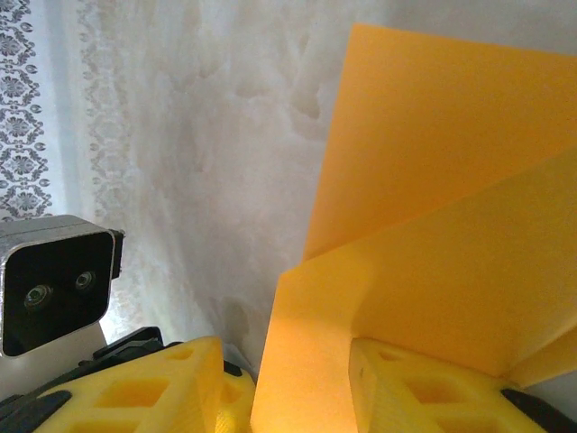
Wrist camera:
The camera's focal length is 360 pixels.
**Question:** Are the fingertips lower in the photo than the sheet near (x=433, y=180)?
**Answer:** yes

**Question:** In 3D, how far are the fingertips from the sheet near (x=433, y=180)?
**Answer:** around 2.2 in

